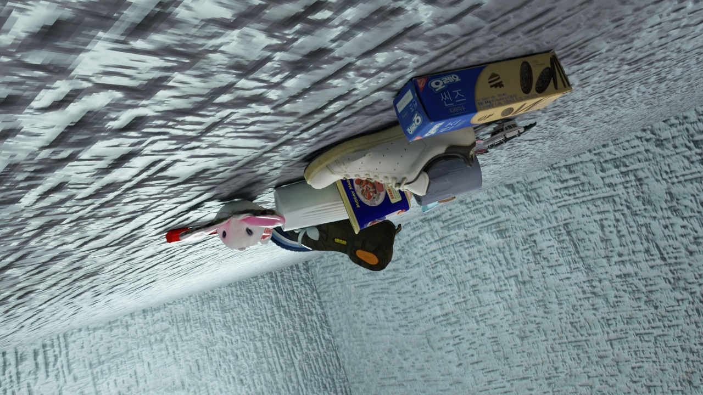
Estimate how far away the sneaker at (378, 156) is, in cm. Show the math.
Opposite edges: (310, 163), (472, 165)
Actual span parallel to the image plane: about 22.3 cm
Apparent span = sqrt((472 - 310)^2 + (165 - 163)^2) = 162 px
Focal length: about 500 px
Depth = focal length * actual span / apparent span = 500 * 22.3 / 162 = 68.8 cm
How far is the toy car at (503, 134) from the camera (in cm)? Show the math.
Opposite edges: (482, 145), (523, 126)
Actual span parallel to the image plane: about 8.3 cm
Apparent span = sqrt((523 - 482)^2 + (145 - 126)^2) = 45 px
Depth = focal length * actual span / apparent span = 500 * 8.3 / 45 = 92.2 cm
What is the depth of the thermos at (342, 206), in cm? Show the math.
Opposite edges: (275, 205), (410, 205)
Actual span parallel to the image plane: about 22.8 cm
Apparent span = 410 - 275 = 135 px
Depth = focal length * actual span / apparent span = 500 * 22.8 / 135 = 84.4 cm
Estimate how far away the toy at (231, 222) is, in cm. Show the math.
Opposite edges: (179, 238), (284, 218)
Actual span parallel to the image plane: about 17.2 cm
Apparent span = sqrt((284 - 179)^2 + (238 - 218)^2) = 107 px
Depth = focal length * actual span / apparent span = 500 * 17.2 / 107 = 80.4 cm
